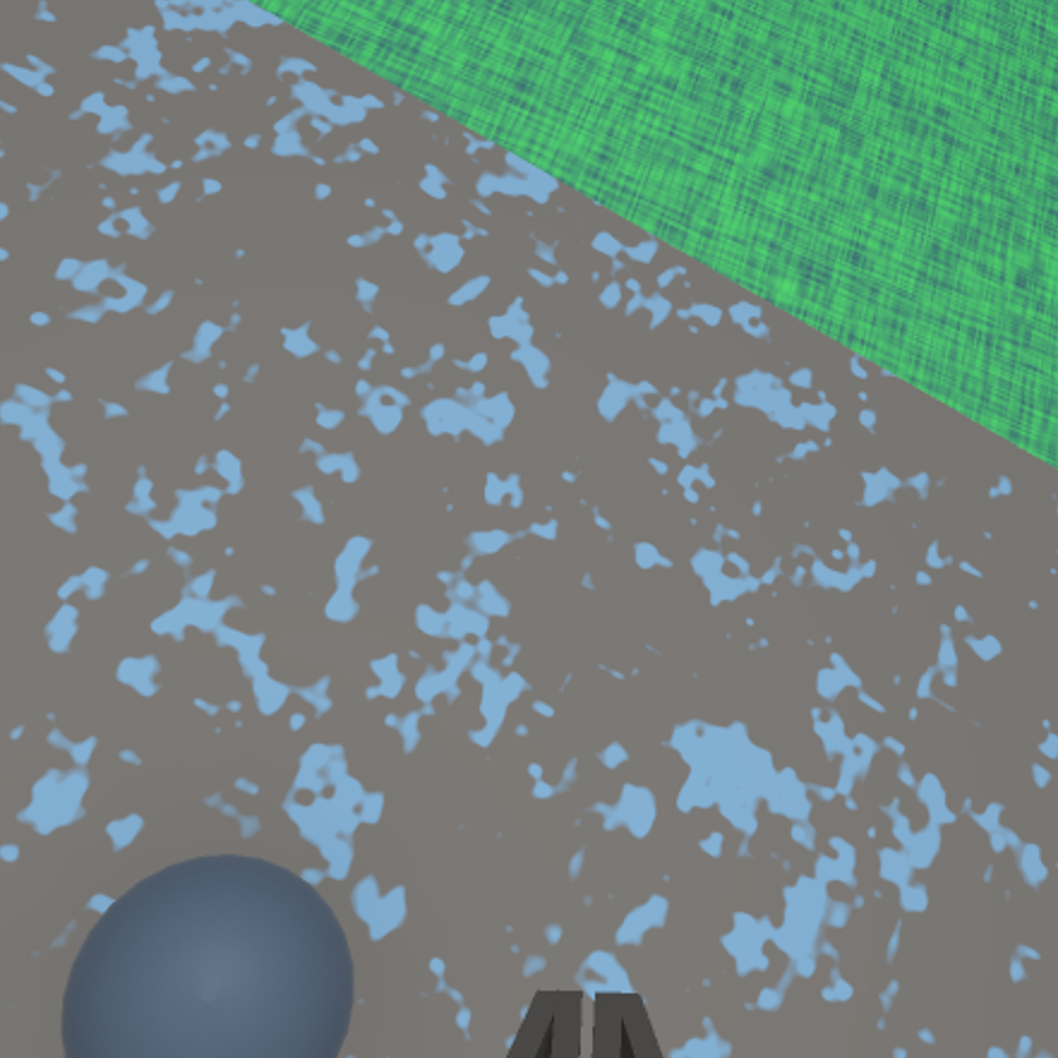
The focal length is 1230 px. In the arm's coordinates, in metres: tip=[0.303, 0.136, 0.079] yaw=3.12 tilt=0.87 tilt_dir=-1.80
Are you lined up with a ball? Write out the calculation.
Ball: pixel (212, 968)
Spot straight below the gripper: (428, 1032)
Gap right in the image ~ -0.034 m
Gap up in the image ~ 0.006 m
Image right, in the arm's axes = (cos(yaw), sin(yaw)) = (cos(3.12), sin(3.12)) = (-1.000, 0.022)
Image up, in the arm's axes = (-sin(yaw), cos(yaw)) = (-0.022, -1.000)
Move = gap right * image right + gap up * image up = -0.034 * (-1.000, 0.022) + 0.006 * (-0.022, -1.000) = (0.034, -0.007) m
Goal = tip + move = (0.303, 0.136) + (0.034, -0.007) = (0.337, 0.129) m
Length of the move = sqrt(0.034**2 + (-0.007)**2) = 0.035 m
Lined up (within 0.02 m)? 0.035 >= 0.02, so no
